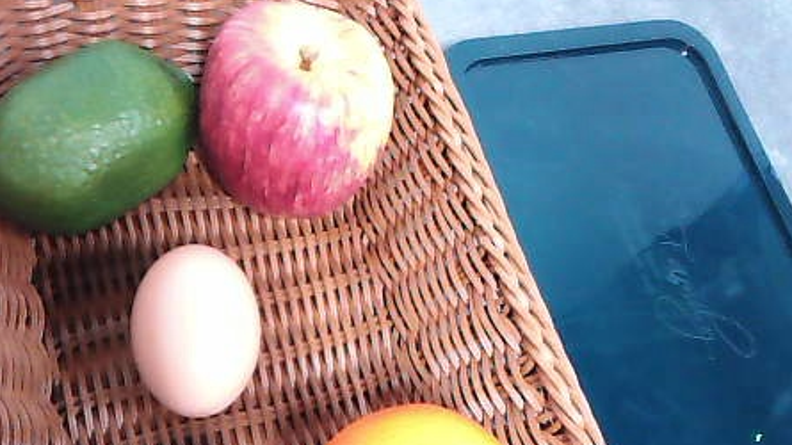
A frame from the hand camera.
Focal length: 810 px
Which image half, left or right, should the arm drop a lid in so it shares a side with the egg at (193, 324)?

Left

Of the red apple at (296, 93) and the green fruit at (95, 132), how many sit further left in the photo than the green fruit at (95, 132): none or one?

None

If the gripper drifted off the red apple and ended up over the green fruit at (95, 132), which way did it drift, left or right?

Left

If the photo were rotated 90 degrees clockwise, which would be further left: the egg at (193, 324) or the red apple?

The egg

